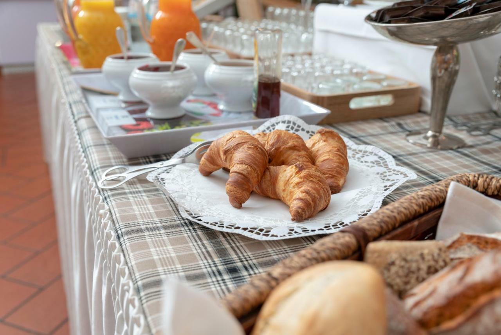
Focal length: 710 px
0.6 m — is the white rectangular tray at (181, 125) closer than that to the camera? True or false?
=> False
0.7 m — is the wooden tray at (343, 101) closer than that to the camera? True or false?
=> False
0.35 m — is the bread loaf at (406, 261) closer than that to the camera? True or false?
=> False
